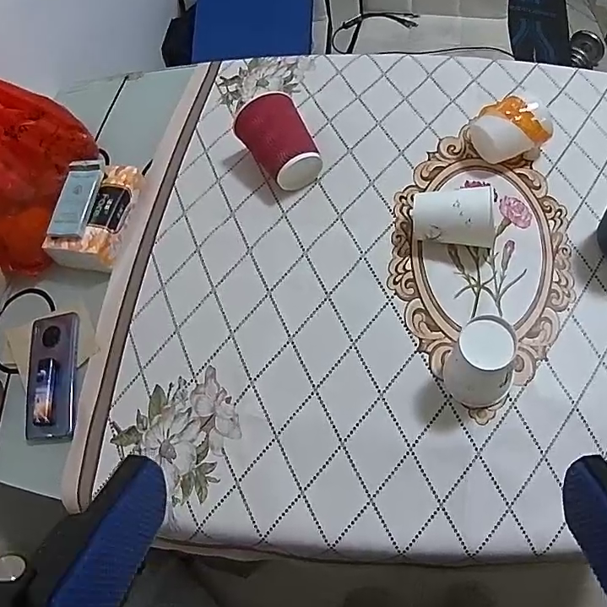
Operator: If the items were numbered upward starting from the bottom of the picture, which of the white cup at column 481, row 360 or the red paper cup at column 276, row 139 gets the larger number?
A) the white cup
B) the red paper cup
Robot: B) the red paper cup
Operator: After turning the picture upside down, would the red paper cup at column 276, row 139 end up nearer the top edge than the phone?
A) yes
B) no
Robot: B) no
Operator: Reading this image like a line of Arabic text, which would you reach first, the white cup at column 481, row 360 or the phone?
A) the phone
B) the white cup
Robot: B) the white cup
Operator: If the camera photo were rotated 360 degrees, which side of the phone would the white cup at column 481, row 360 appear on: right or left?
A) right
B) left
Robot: A) right
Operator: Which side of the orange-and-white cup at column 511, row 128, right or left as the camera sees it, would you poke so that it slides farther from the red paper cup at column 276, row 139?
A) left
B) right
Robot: A) left
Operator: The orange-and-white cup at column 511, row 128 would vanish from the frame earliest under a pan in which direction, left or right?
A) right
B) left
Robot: B) left
